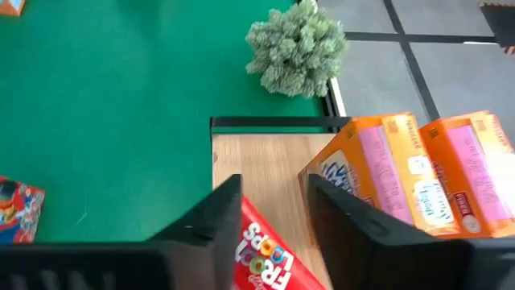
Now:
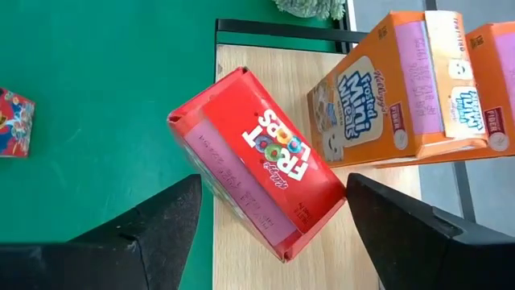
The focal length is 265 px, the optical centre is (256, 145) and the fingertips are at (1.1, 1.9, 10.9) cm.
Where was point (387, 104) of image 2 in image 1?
[362, 196]
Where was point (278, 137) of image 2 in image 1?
[262, 249]
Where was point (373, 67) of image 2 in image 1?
[347, 161]
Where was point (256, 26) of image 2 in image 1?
[247, 120]
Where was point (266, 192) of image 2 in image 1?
out of view
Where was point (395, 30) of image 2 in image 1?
[359, 133]
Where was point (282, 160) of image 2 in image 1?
[265, 272]
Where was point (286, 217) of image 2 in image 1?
out of view
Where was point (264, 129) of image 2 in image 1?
[249, 242]
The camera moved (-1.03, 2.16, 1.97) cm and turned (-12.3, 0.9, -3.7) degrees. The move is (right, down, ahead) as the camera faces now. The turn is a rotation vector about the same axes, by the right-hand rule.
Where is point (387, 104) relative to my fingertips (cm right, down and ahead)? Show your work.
In image 1: (362, 196)
Lens distortion: small
Without the rotation = (362, 196) rotated by (12.3, -0.9, 3.7) degrees = (354, 145)
Parallax in y = 145 - 104 = 41 px
Pixels from centre = 145 - 145 = 0 px
Depth = (focal length · move down - pixels from centre · move ahead) / parallax = (265 · 2.16 - 0 · 1.97) / 41 = (572.4 - 0) / 41 = 572.4 / 41 = 14.0 cm
Right of the camera = (x - centre x) · depth / focal length = (387 - 256) · 14.0 / 265 = 6.9 cm
Down from the camera = (y - centre y) · depth / focal length = (104 - 145) · 14.0 / 265 = -2.2 cm
From the fingertips = (right, down, depth) - fingertips = (6.9, -2.2, 14.0) - (1.1, 1.9, 10.9) = (5.8, -4.1, 3.1) cm
Is that point where the fingertips would close? no
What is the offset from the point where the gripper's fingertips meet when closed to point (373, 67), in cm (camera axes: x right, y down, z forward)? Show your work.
In image 1: (347, 161)
Lens distortion: small
Without the rotation = (347, 161) rotated by (12.3, -0.9, 3.7) degrees = (344, 110)
Parallax in y = 110 - 67 = 43 px
Pixels from centre = 110 - 145 = -35 px
Depth = (focal length · move down - pixels from centre · move ahead) / parallax = (265 · 2.16 - (-35) · 1.97) / 43 = (572.4 - (-68.95)) / 43 = 641.35 / 43 = 14.9 cm
Right of the camera ≈ 6.7 cm
Down from the camera ≈ -4.5 cm
From the fingertips = (right, down, depth) - fingertips = (6.7, -4.5, 14.9) - (1.1, 1.9, 10.9) = (5.6, -6.4, 4.0) cm
Is that point where the fingertips would close? no
